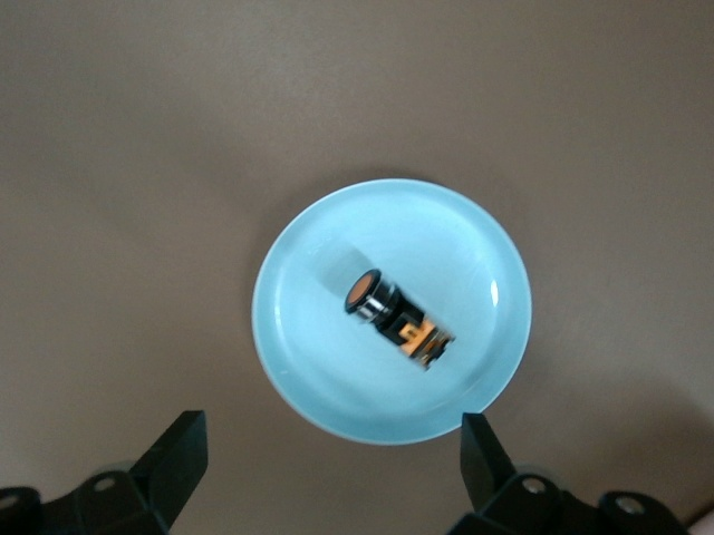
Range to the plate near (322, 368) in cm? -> Depth: 31.1 centimetres.
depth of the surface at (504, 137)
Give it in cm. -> Roughly 28.2 centimetres.
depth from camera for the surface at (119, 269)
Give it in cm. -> Roughly 30.1 centimetres.
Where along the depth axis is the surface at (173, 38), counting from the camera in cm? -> Roughly 26.9 centimetres from the viewpoint.
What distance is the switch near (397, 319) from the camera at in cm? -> 27.3 centimetres, roughly.
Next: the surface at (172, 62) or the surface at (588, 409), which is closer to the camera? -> That would be the surface at (172, 62).
